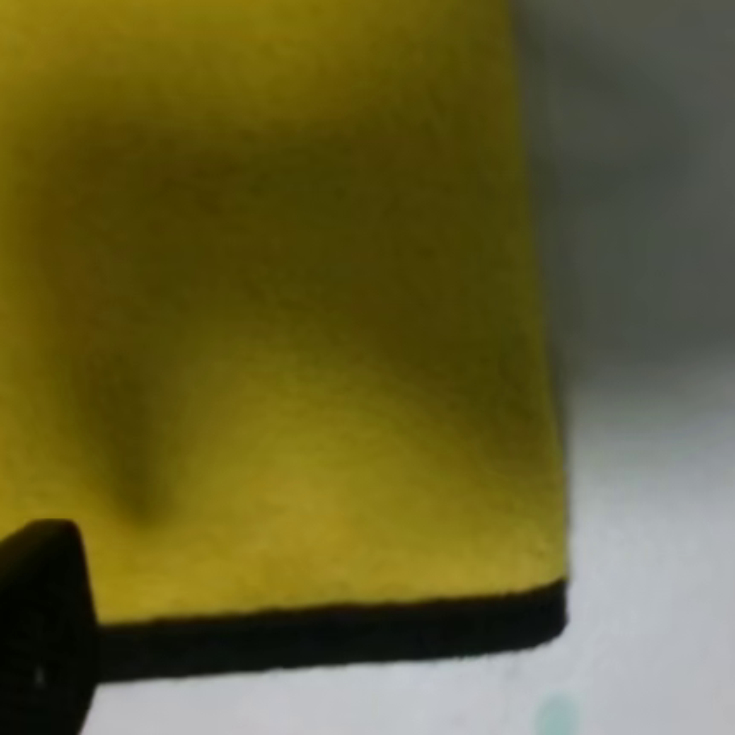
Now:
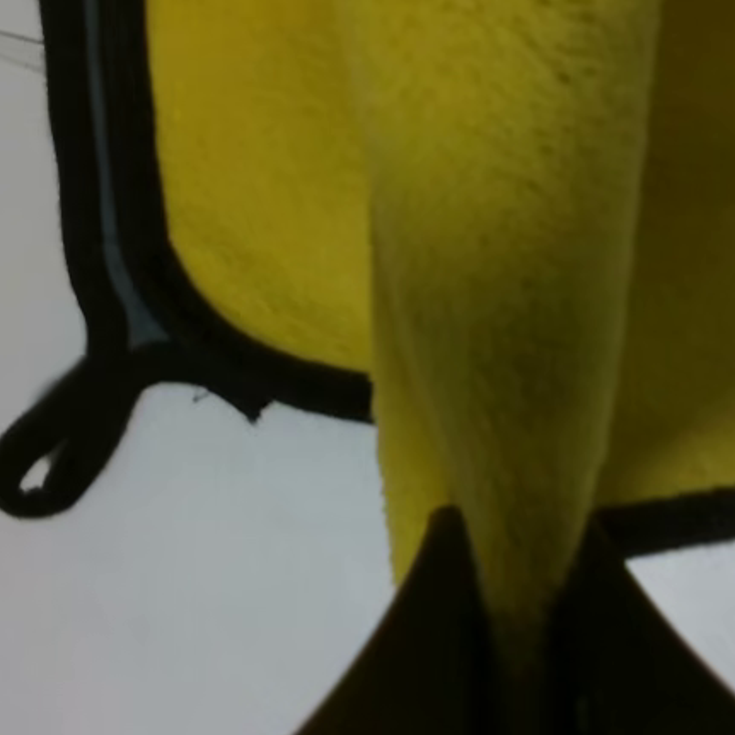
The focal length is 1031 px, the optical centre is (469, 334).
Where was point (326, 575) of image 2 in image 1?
out of view
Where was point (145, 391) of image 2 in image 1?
out of view
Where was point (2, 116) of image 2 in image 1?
out of view
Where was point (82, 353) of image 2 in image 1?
out of view
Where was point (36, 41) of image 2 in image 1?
out of view
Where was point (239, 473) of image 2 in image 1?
out of view
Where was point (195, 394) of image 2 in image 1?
out of view
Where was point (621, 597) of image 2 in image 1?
on the gripper
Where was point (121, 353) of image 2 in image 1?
out of view
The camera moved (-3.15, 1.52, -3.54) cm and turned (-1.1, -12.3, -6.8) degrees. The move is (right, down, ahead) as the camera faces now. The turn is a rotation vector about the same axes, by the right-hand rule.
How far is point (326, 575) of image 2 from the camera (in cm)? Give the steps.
Same point in image 1: out of view, so can't triangulate
Depth ~ 21.3 cm
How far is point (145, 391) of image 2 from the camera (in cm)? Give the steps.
Same point in image 1: out of view, so can't triangulate
Depth ~ 21.2 cm
